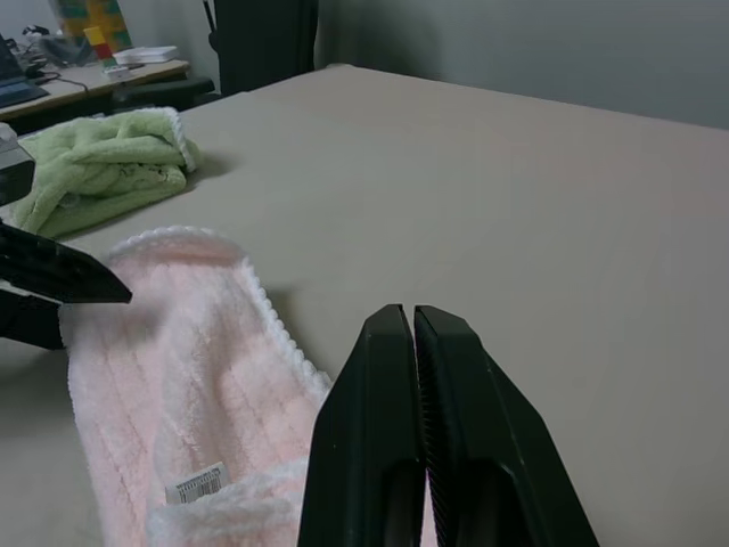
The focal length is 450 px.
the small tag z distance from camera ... 173 millimetres
